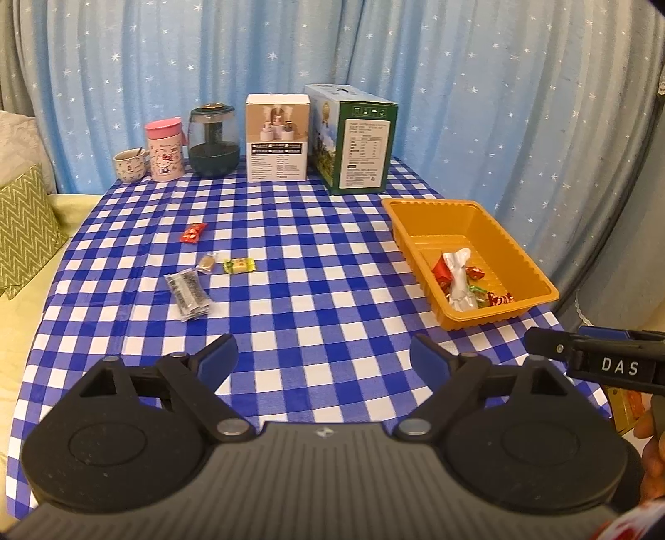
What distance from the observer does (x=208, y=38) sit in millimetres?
686

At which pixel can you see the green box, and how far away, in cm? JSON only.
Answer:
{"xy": [366, 153], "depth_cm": 59.2}

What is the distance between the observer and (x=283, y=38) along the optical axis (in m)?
0.730

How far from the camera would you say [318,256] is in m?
0.482

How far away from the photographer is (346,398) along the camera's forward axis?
306mm

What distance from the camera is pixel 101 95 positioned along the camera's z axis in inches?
30.22

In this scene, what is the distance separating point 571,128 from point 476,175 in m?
0.420

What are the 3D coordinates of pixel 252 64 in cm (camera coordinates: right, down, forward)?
(-21.2, -59.2, 77.1)

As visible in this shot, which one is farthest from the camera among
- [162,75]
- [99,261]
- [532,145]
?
[532,145]

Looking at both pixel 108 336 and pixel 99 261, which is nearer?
pixel 108 336

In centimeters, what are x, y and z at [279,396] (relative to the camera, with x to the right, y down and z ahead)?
(-4.7, 14.0, 30.0)

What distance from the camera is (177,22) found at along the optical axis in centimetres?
63.3

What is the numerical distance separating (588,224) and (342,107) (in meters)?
1.149

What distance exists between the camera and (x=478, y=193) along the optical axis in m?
1.013

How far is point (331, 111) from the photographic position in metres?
0.559

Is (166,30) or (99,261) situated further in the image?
(166,30)

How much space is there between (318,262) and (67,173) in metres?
1.250

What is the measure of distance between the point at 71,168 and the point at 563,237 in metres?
2.026
